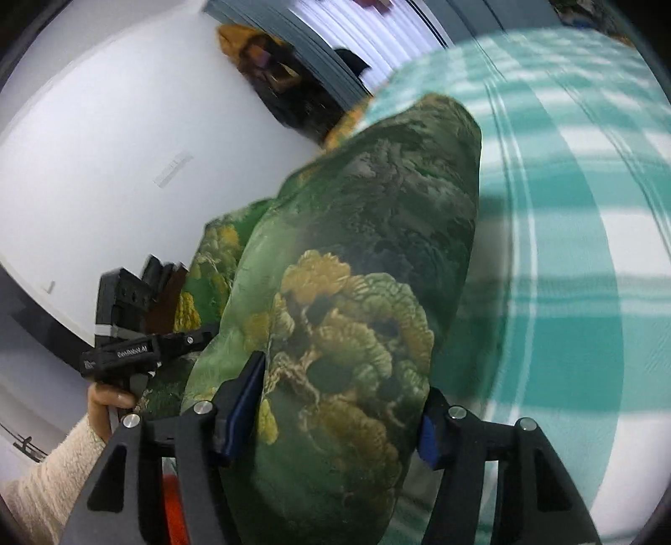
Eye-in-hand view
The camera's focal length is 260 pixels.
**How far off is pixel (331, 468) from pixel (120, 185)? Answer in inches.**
Straight line: 76.5 in.

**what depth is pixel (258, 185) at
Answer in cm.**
193.9 cm.

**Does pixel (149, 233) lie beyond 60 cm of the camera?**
yes

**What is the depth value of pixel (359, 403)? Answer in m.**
Close to 0.078 m.

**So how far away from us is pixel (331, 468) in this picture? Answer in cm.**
About 7.2 cm.

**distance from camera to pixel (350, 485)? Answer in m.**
Pixel (350, 485) sits about 0.070 m away.

